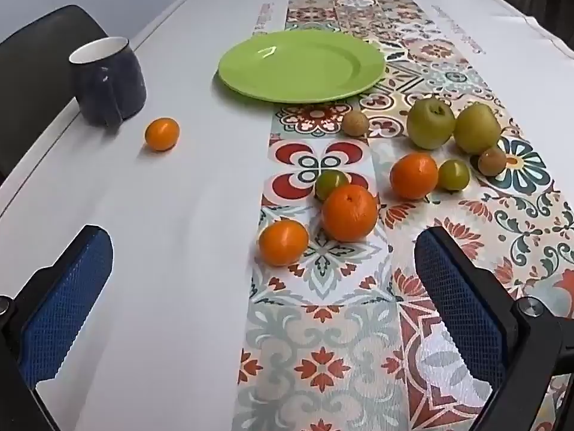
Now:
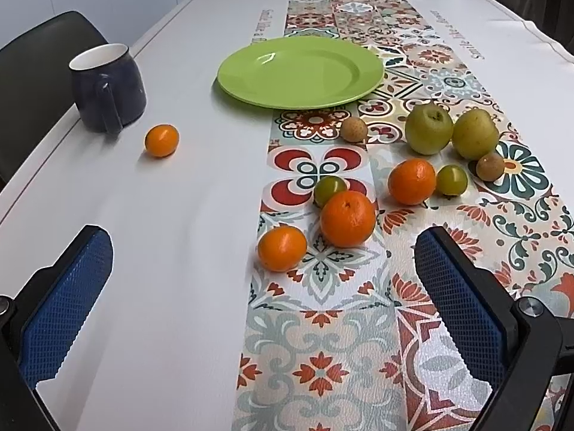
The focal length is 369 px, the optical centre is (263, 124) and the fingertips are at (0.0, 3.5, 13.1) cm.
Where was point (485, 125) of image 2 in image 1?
[486, 120]
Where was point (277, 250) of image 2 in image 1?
[279, 244]
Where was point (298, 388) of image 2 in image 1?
[299, 383]
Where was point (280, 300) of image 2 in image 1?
[281, 294]
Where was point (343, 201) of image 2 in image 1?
[344, 195]
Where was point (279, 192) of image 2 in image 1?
[280, 186]
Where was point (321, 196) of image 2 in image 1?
[322, 190]
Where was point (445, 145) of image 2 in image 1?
[447, 139]
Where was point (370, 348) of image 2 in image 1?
[372, 343]
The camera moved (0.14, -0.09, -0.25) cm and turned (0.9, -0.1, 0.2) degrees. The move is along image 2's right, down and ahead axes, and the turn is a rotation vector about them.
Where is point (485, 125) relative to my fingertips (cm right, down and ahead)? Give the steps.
In image 1: (486, 120)
Lens distortion: too large to triangulate
Depth ≈ 29.9 cm
Right of the camera ≈ 20.7 cm
Down from the camera ≈ 0.1 cm
From the fingertips = (right, down, depth) − fingertips = (20.7, 0.1, 29.9) − (0.0, 3.5, 13.1) = (20.7, -3.4, 16.8) cm
Between the fingers? no
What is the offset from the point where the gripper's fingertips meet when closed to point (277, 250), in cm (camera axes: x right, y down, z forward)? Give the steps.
In image 1: (279, 244)
Lens distortion: small
With the camera's turn undone = (279, 244) rotated by (-0.9, 0.1, -0.2) degrees = (280, 250)
Shift in x = 280 − 277 = 3 px, too small to triangulate
Depth ≈ 23.7 cm
Right of the camera ≈ 1.0 cm
Down from the camera ≈ 8.4 cm
From the fingertips = (right, down, depth) − fingertips = (1.0, 8.4, 23.7) − (0.0, 3.5, 13.1) = (1.0, 4.9, 10.6) cm
Between the fingers? no
